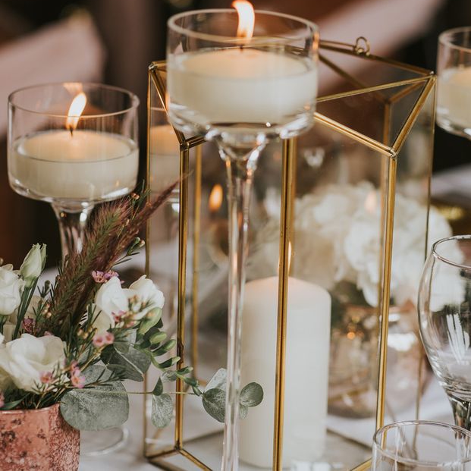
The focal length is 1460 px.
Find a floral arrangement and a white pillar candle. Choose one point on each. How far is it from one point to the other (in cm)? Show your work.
Floral arrangement: pixel (353, 240), depth: about 113.9 cm
White pillar candle: pixel (296, 371), depth: about 106.6 cm
Difference in the image plane: about 10.4 cm
Depth difference = 113.9 - 106.6 = 7.3 cm
Total distance = sqrt(difference in the image plane^2 + depth difference^2) = sqrt(10.4^2 + 7.3^2) = 12.7 cm
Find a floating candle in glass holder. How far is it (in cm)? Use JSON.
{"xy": [72, 149], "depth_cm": 108.5}
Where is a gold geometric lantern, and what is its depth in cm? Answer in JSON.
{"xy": [299, 241], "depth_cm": 114.2}
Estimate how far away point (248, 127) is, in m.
0.86
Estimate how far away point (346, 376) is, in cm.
115.8
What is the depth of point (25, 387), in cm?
92.4
